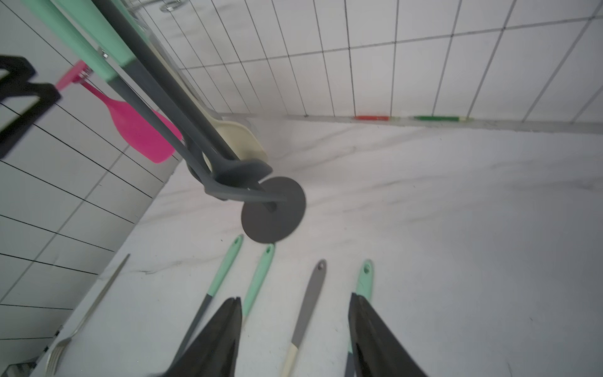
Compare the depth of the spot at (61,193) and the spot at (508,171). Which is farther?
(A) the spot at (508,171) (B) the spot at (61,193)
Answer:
B
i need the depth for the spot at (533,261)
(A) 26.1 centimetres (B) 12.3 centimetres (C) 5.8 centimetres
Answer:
A
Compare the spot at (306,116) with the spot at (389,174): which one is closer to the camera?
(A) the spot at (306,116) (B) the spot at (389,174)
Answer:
B
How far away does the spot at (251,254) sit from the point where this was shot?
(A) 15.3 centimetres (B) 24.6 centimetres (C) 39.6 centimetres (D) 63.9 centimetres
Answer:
C
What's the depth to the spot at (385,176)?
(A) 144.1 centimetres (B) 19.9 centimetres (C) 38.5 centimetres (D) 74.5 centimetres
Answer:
C
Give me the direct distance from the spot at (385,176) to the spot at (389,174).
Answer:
0.8 centimetres.
